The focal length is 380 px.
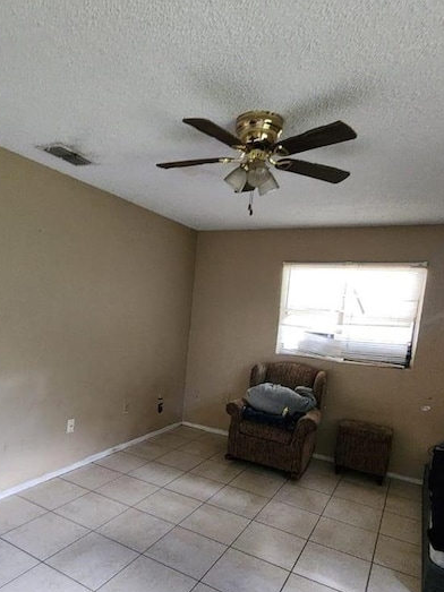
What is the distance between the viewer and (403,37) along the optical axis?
4.71 ft

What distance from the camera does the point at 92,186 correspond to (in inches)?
123

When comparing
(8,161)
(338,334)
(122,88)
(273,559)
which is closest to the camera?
(122,88)

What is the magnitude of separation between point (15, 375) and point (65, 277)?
0.83m

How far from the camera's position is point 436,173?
8.37ft

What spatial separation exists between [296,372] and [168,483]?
1.74 m

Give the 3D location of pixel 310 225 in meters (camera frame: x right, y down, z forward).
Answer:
(0.86, -0.64, 4.05)

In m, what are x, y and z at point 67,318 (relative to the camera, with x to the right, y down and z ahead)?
(-1.25, 0.20, 2.92)

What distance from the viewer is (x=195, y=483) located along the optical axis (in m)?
2.94

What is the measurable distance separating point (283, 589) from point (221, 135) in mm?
2252

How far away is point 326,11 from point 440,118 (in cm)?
87

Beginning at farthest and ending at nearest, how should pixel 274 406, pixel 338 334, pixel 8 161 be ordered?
1. pixel 338 334
2. pixel 274 406
3. pixel 8 161

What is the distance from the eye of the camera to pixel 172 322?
430cm

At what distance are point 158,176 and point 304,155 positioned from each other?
1.03m

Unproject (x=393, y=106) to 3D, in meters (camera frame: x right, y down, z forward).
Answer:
(0.71, -0.77, 1.84)

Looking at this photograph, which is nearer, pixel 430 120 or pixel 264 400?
pixel 430 120

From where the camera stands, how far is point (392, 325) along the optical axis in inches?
151

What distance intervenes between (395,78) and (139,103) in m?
1.05

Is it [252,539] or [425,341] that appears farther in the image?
[425,341]

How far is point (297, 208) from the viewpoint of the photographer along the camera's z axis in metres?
3.41

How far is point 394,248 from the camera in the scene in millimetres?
3830

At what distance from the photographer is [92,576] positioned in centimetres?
172

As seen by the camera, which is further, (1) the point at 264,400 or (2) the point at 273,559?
(1) the point at 264,400
